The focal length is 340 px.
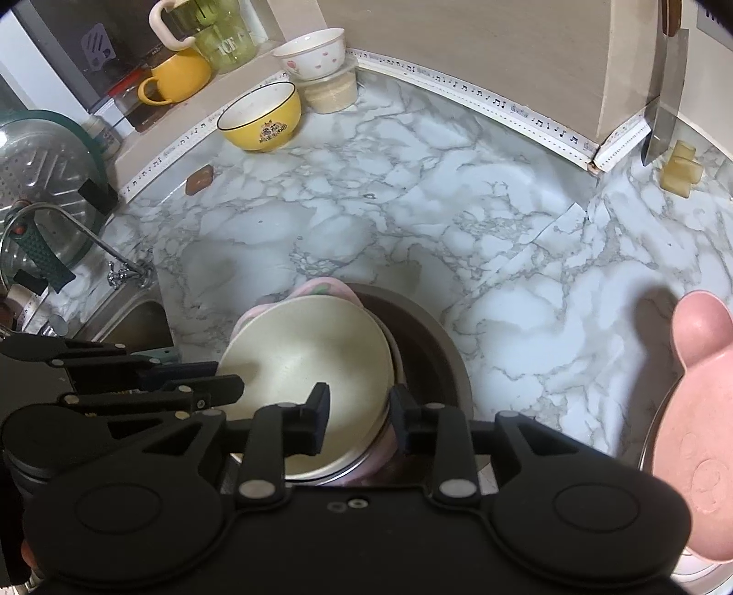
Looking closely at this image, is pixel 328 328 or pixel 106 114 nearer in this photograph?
pixel 328 328

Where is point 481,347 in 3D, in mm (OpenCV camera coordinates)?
(98, 29, 260)

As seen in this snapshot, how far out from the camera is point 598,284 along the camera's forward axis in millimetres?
250

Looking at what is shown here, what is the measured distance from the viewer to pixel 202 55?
39.5 cm

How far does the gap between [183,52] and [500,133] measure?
0.479 m

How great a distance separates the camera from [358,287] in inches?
10.16

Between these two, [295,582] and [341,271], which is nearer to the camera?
[295,582]

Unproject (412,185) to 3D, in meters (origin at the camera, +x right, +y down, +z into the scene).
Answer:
(0.059, -0.140, 0.358)

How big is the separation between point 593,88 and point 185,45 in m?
0.524

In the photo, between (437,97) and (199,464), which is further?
(437,97)

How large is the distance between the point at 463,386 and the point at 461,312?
9.5cm

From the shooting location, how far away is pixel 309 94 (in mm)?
449

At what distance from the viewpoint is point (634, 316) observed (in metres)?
0.227

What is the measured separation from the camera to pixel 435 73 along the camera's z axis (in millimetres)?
347

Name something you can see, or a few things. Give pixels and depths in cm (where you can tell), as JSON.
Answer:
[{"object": "pink bunny-eared plate", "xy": [701, 366]}, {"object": "cream bowl", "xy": [311, 357], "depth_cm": 19.9}, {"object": "sink", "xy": [137, 320], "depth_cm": 45.8}, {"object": "yellow bowl", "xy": [260, 119], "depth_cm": 39.4}, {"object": "knife", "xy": [664, 92]}, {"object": "white flowered bowl", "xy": [311, 50], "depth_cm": 36.4}]

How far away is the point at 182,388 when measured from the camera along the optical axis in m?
0.160

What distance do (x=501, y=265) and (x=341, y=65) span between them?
0.389 metres

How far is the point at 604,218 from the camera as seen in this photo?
275 mm
